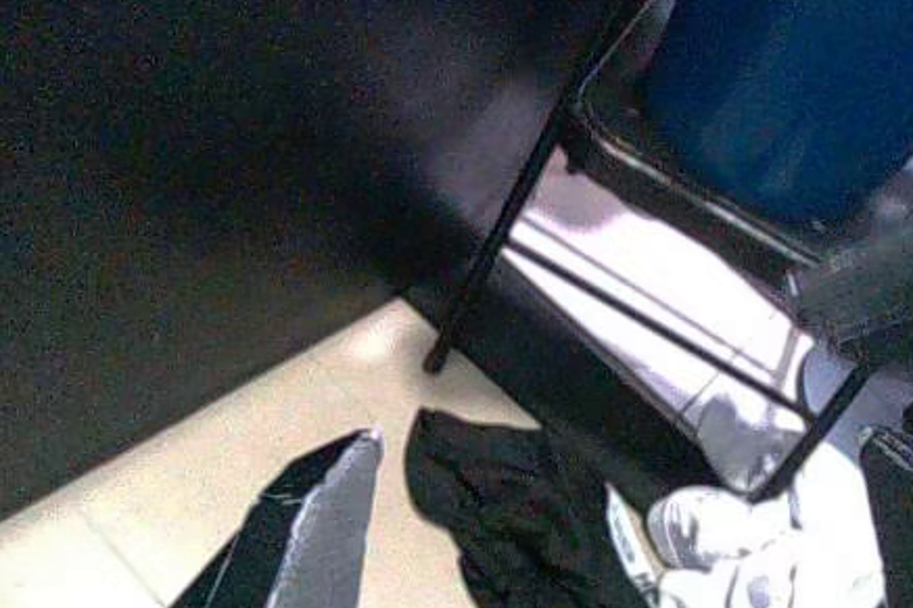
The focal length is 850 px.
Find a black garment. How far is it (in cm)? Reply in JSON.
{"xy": [517, 500], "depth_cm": 85.2}
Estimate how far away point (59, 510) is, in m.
0.72
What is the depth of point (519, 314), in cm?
101.6
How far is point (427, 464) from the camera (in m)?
0.85
